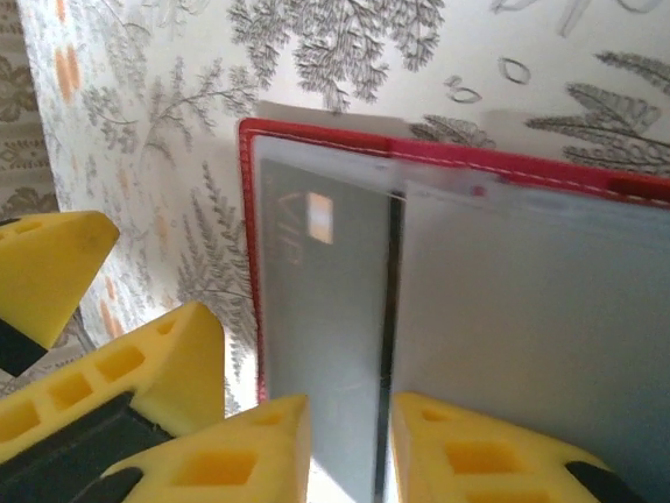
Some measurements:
Is the camera more than 40 centimetres away from pixel (65, 263)? Format: JSON -> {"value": false}
How long would a straight line from pixel (167, 260) to pixel (65, 263) be in cm? Format: JSON -> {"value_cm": 5.0}
Range to pixel (280, 49) in cm? Format: JSON -> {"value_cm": 12.1}
Pixel (167, 260) and pixel (394, 59): which one is nearer to the camera? Format: JSON -> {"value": "pixel (394, 59)"}
What's the depth to pixel (347, 453) in cm? Format: JSON -> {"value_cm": 12.2}
In terms of distance from the camera, does pixel (6, 197) exceed pixel (100, 312)? Format: JSON -> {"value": true}
What distance separates pixel (100, 312) from pixel (394, 59) in cm? Format: JSON -> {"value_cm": 41.3}
